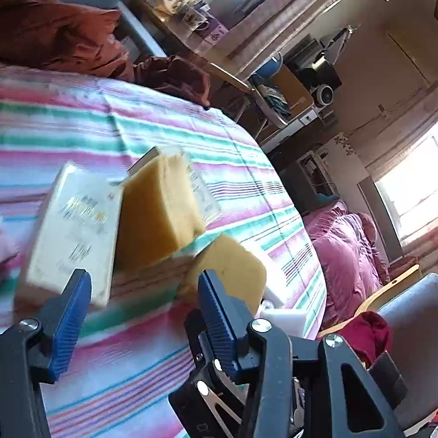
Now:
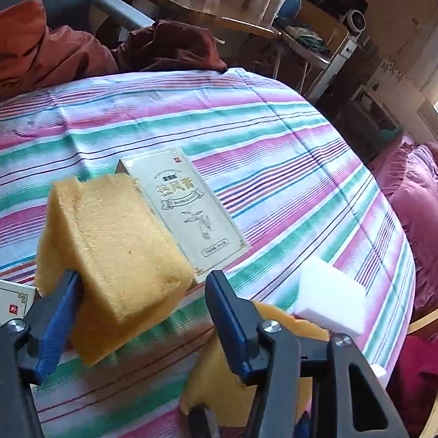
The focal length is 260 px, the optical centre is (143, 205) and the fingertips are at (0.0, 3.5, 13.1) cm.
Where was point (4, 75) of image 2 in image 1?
[83, 54]
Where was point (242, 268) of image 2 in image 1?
[208, 234]
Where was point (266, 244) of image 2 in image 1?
[222, 226]
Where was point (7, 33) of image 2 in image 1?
[98, 27]
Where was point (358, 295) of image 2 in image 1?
[282, 277]
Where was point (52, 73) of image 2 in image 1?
[101, 67]
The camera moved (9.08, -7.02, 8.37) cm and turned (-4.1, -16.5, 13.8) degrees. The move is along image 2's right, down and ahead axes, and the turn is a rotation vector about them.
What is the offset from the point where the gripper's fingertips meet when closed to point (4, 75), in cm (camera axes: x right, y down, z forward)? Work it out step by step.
Match in image 1: (83, 54)
Lens distortion: too large to triangulate
Depth ≈ 19.4 cm
Right of the camera ≈ -12.9 cm
Down from the camera ≈ -12.1 cm
From the fingertips = (right, down, depth) - fingertips = (-12.9, -12.1, 19.4) - (0.0, 3.5, 13.1) = (-12.9, -15.6, 6.3) cm
If I closed now, would that point be between the fingertips? no
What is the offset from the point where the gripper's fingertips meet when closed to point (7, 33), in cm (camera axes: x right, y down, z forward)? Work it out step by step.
Match in image 1: (98, 27)
Lens distortion: too large to triangulate
Depth ≈ 17.5 cm
Right of the camera ≈ -12.4 cm
Down from the camera ≈ -15.7 cm
From the fingertips = (right, down, depth) - fingertips = (-12.4, -15.7, 17.5) - (0.0, 3.5, 13.1) = (-12.4, -19.2, 4.4) cm
If I closed now, would that point be between the fingertips? no
